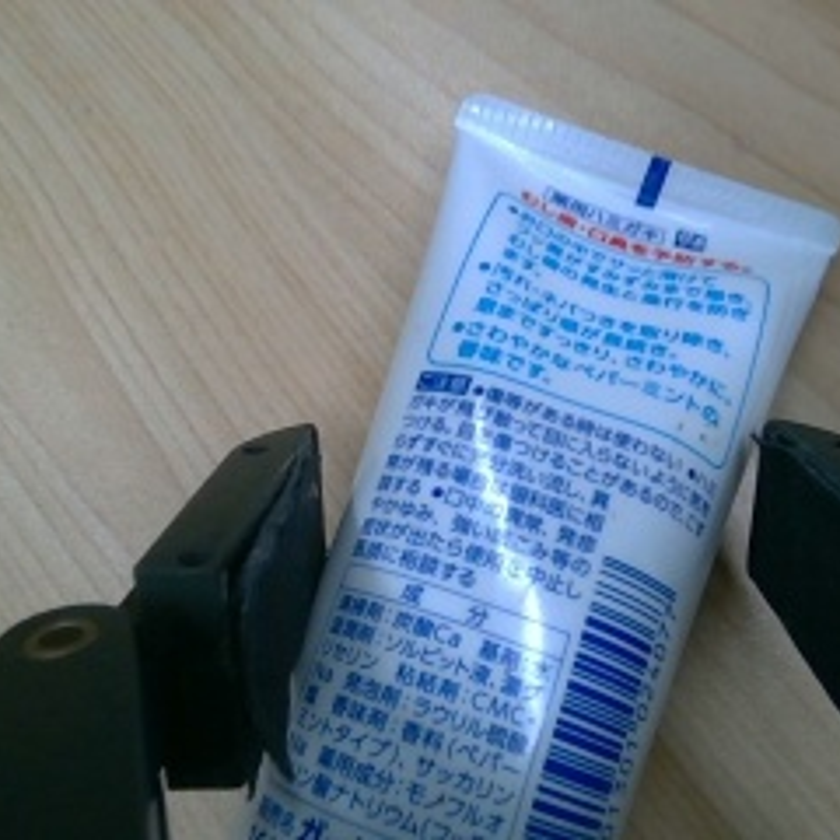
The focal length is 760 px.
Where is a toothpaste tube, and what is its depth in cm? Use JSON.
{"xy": [561, 526], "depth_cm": 9.4}
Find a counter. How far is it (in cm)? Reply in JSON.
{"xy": [1, 264], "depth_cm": 12.6}
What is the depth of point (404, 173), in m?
0.129
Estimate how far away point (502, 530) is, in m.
0.093
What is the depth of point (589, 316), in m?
0.106
